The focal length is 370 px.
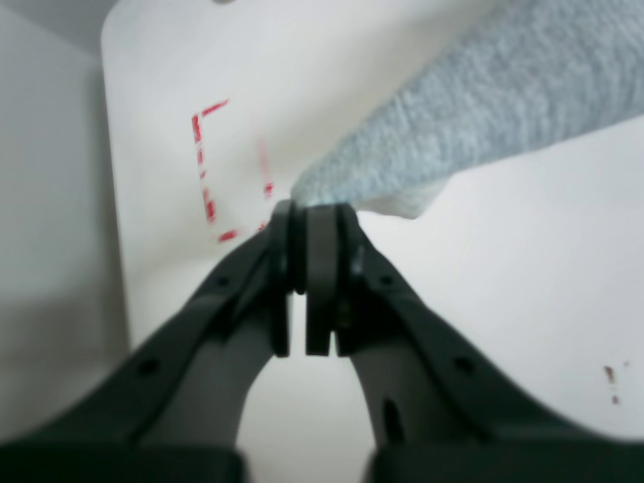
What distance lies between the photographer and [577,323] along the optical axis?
0.810 ft

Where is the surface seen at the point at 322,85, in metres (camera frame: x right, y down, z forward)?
(0.000, -0.156, 0.366)

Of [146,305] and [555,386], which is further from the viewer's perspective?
[146,305]

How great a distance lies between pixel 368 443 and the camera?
30.0 cm

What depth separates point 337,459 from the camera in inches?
12.19

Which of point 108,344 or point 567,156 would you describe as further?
point 108,344

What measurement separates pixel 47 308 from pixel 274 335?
539 millimetres

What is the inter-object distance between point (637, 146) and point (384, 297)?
26.5 centimetres

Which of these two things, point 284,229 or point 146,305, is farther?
point 146,305

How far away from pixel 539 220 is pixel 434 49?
16.9 centimetres

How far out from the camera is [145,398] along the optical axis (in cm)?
5.5

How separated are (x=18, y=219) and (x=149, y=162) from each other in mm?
208

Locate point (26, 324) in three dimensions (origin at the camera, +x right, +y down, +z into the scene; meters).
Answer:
(-0.393, 0.110, 0.466)

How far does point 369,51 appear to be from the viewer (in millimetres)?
346

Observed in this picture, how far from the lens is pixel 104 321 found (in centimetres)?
54.2

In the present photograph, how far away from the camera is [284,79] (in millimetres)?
389

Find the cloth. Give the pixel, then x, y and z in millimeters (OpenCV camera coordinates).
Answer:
(511, 94), at (74, -57, 145)

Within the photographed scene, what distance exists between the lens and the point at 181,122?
45.9 cm
